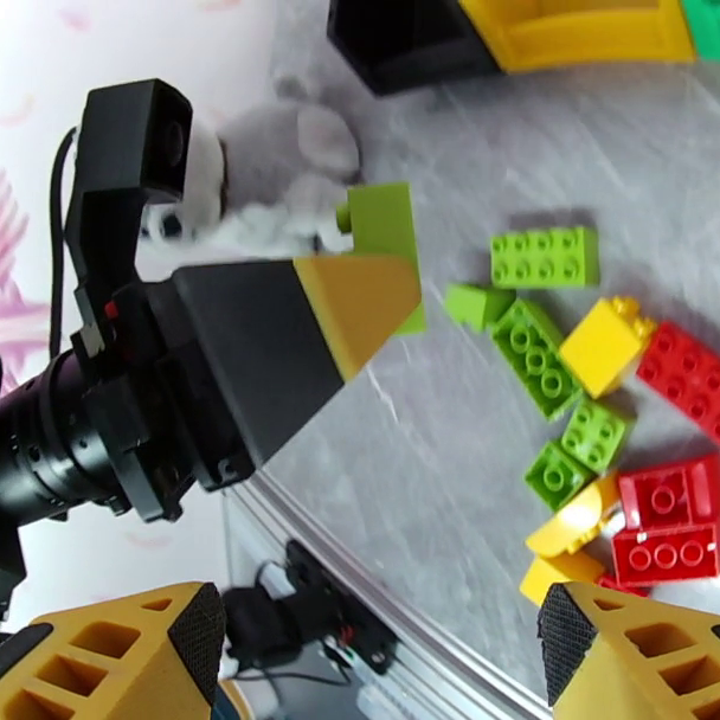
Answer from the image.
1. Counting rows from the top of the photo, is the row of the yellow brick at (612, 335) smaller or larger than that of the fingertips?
smaller
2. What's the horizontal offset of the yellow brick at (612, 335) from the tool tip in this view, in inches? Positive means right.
+4.4
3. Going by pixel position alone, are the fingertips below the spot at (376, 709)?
no
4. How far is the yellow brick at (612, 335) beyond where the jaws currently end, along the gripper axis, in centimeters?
14.8
